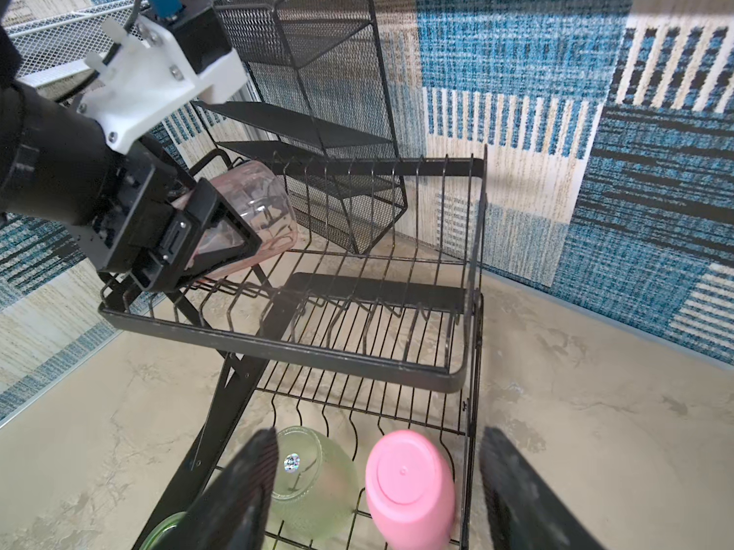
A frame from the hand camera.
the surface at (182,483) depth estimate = 342 millimetres.
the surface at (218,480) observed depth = 76 millimetres.
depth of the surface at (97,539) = 388 millimetres.
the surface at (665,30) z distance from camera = 258 millimetres.
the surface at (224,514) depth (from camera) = 67 millimetres.
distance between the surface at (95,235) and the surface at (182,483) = 268 millimetres.
